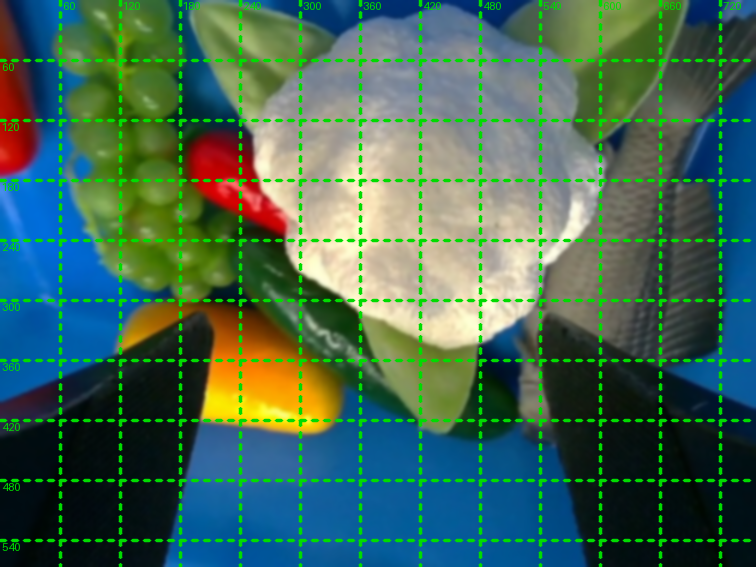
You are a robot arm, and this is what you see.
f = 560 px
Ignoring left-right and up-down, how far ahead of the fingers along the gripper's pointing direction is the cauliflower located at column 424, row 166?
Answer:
Approximately 1.6 inches.
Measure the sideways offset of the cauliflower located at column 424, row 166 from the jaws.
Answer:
Right 0.5 inches.
